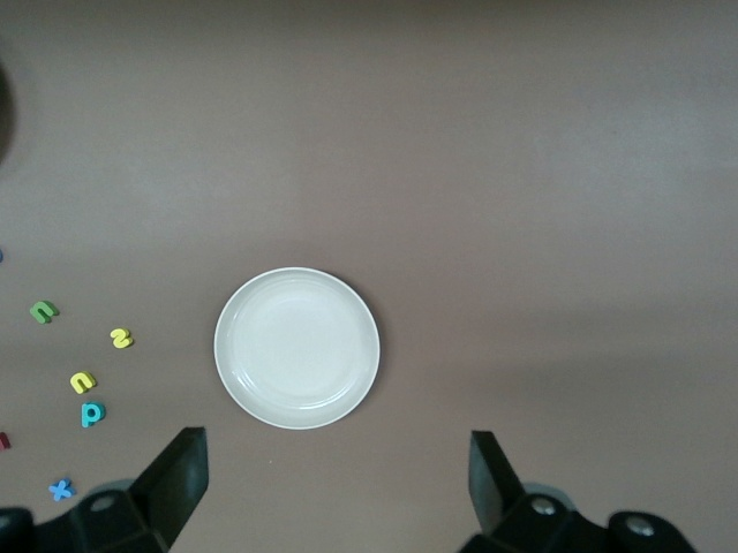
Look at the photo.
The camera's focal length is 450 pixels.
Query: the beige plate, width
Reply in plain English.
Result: Somewhere near 201 mm.
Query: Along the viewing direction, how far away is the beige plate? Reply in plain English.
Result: Somewhere near 552 mm.
